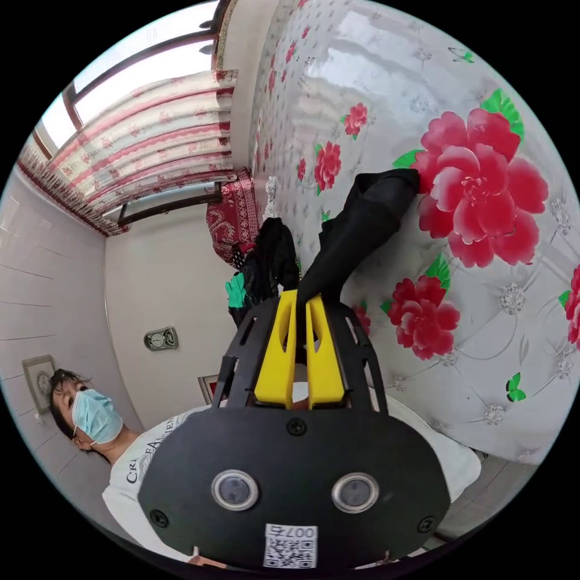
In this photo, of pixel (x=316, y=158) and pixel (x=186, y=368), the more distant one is pixel (x=186, y=368).
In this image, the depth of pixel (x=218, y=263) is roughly 2.5 metres.
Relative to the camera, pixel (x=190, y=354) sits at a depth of 2.3 metres.
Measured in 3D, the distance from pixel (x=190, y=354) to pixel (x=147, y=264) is 1.6 metres.
